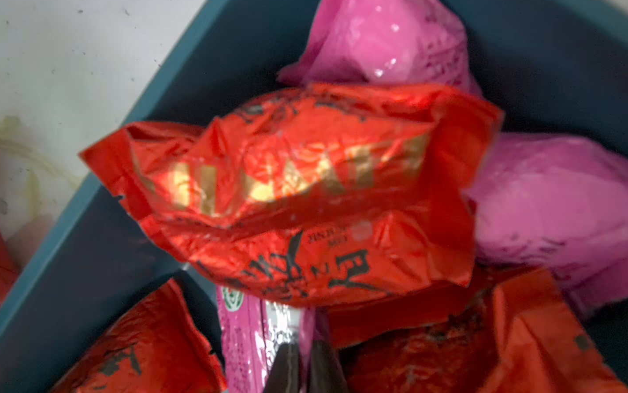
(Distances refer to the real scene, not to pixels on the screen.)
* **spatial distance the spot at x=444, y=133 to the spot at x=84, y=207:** 0.100 m
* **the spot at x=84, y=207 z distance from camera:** 0.085 m
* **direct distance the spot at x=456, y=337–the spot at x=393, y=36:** 0.090 m
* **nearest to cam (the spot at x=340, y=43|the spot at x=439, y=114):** the spot at x=439, y=114
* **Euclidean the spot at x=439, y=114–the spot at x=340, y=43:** 0.038 m
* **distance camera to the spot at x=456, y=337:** 0.102 m
